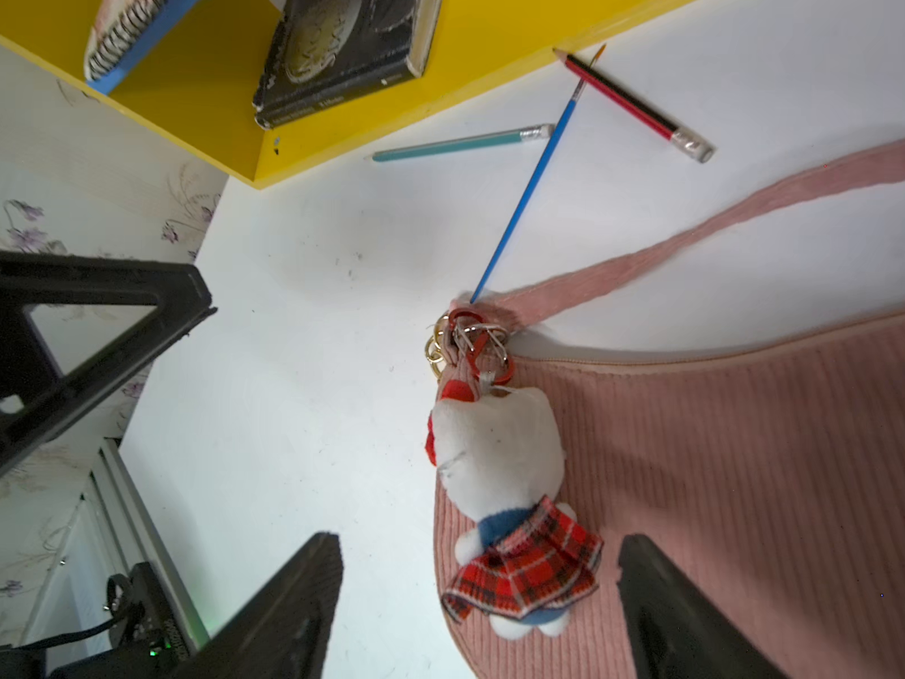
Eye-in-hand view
In the end effector's own frame, reaching the black book @ x=341, y=52 takes a move of 11.6 centimetres left, 14.7 centimetres up and 33.3 centimetres forward.
In the camera picture, the vertical way to aim at the strap @ x=688, y=236 is up.
The arm's lateral step to align the jaws with the decoration @ x=496, y=452 is 0.9 centimetres right.
Along the gripper's pointing direction, the decoration @ x=496, y=452 lies ahead of the fingertips by 4.8 centimetres.
The horizontal offset in the image from the tool tip to the strap @ x=688, y=236 is 9.9 centimetres right.
Looking down the gripper's axis, the fingertips are behind the strap @ x=688, y=236 by 11.6 centimetres.
